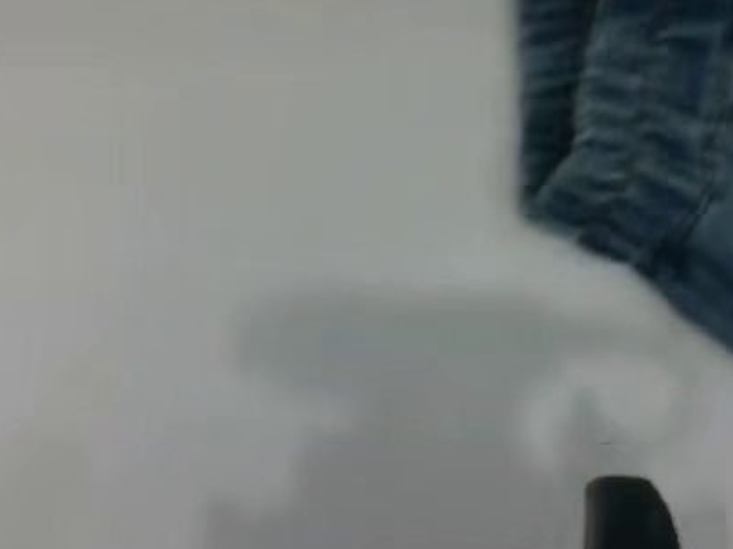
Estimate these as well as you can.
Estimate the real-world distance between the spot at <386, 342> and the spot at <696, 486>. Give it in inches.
About 4 in

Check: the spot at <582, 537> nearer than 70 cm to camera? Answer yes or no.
Yes

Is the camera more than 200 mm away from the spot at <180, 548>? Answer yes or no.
Yes

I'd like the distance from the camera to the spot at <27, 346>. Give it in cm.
About 36 cm

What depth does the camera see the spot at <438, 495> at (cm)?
About 35 cm

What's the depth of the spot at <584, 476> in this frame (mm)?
About 346 mm

